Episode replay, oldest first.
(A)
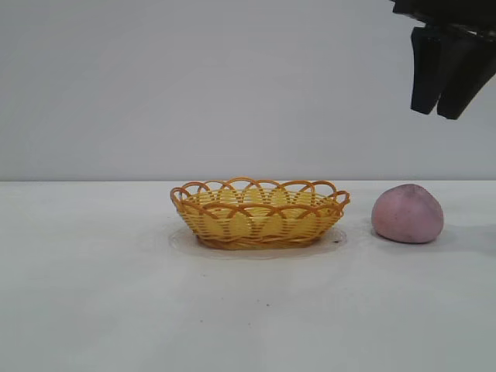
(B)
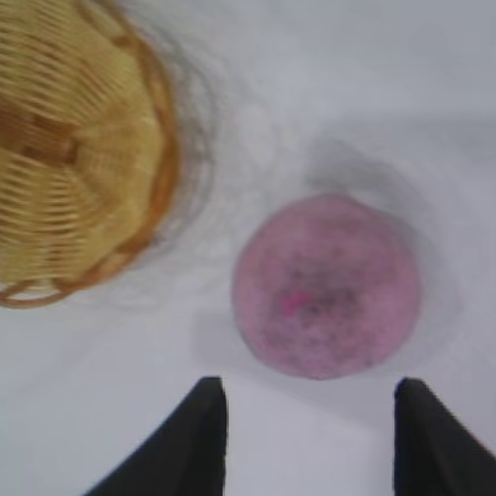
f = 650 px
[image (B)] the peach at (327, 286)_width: 6 centimetres
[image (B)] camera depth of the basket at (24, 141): 24 centimetres
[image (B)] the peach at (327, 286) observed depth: 19 centimetres
